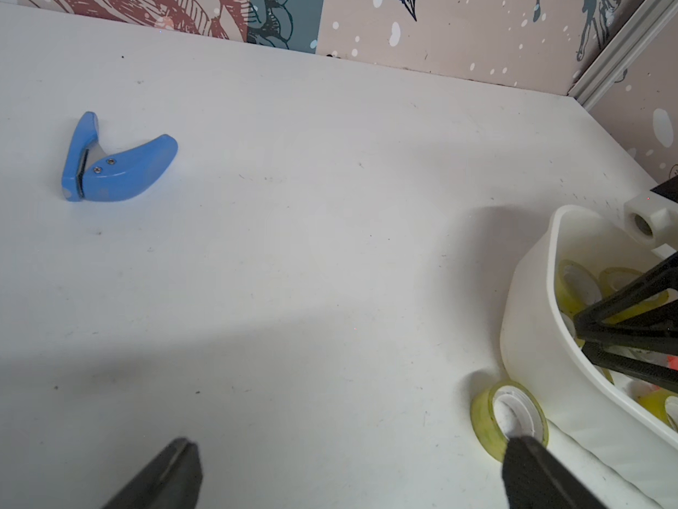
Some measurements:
Relative to the camera, the spot at [311, 380] sits at a depth of 21.0 cm.
Relative to the camera, the spot at [51, 23] is deeper than the spot at [235, 491] by 13.4 cm.
The direct distance between the spot at [235, 491] and the spot at [51, 23] works out to 35.9 cm.
The z-distance from the camera to the spot at [12, 465] is 15.3 cm.
Measured from the camera, the spot at [205, 186] is 26.3 cm away.
Of the spot at [296, 202] and the spot at [509, 146], the one sitting further away is the spot at [509, 146].
